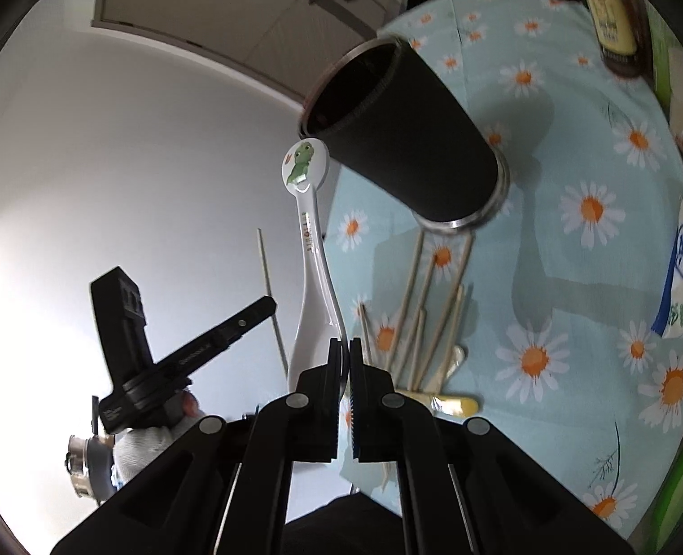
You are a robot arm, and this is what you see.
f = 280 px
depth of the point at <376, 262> 32.5cm
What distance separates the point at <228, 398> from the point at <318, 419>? 153.2cm
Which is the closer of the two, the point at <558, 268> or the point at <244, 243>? the point at <558, 268>
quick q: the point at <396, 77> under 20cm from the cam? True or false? true
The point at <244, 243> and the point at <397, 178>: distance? 133.9cm
